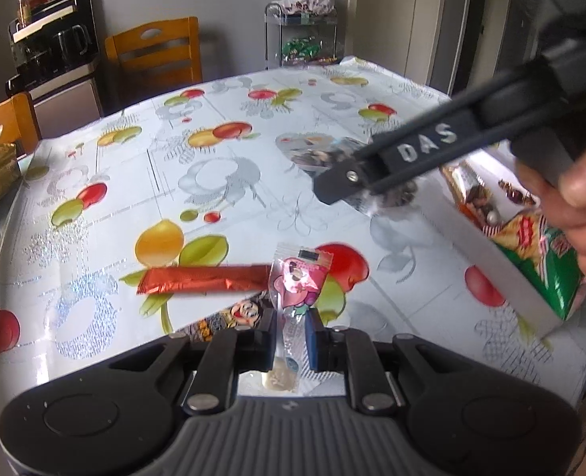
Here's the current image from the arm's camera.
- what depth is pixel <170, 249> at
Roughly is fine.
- About 0.27m.
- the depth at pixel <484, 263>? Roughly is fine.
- About 0.24m.
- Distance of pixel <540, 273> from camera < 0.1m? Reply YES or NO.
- NO.
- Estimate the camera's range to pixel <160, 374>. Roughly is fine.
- About 0.07m.
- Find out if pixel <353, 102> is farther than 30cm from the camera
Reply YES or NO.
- YES.
